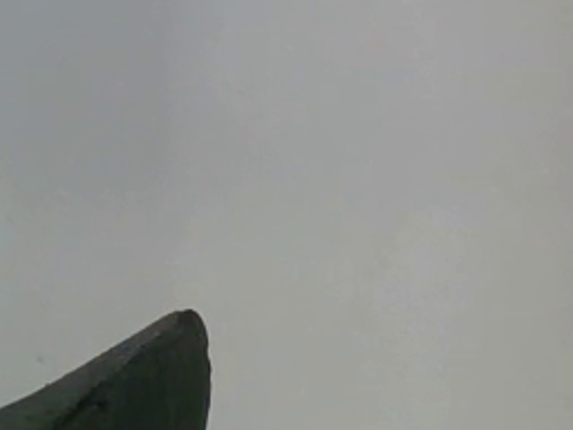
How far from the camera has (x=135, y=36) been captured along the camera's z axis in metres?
0.396

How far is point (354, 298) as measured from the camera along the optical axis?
0.378 meters

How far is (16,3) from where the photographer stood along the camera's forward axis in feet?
1.287

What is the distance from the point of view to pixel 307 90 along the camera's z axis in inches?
15.83

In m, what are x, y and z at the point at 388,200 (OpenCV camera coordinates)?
(0.043, -0.006, 0.393)

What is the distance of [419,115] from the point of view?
1.334 feet

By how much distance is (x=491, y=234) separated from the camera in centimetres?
39.6

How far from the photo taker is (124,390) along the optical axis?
0.386 ft

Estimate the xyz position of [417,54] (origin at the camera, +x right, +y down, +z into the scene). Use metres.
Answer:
(0.057, -0.069, 0.416)

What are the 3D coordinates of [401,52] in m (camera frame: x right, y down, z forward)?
(0.051, -0.070, 0.415)

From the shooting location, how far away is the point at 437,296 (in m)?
0.384

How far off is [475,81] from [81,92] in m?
0.161

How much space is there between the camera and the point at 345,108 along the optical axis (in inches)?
15.83
